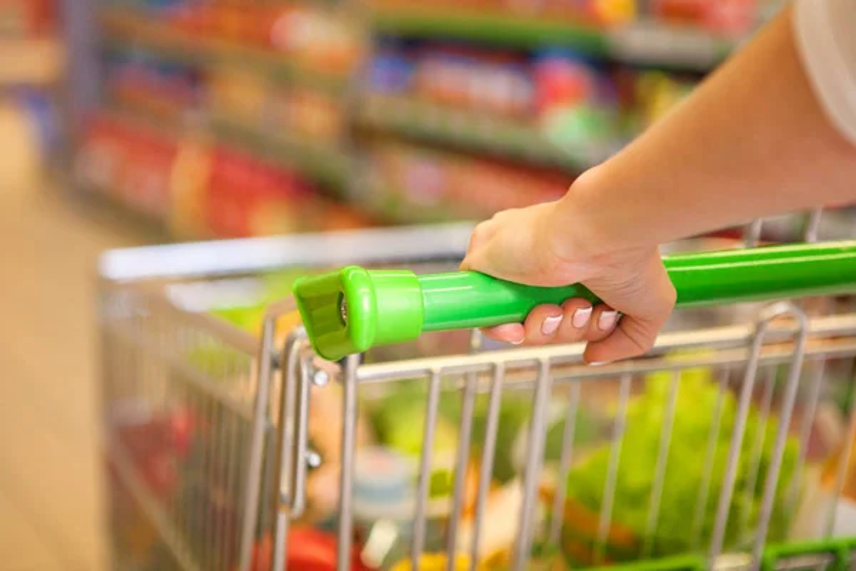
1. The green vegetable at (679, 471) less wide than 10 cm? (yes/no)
no
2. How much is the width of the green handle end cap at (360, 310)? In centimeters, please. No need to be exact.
Looks like 5 cm.
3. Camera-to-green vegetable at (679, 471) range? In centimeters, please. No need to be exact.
114 cm.
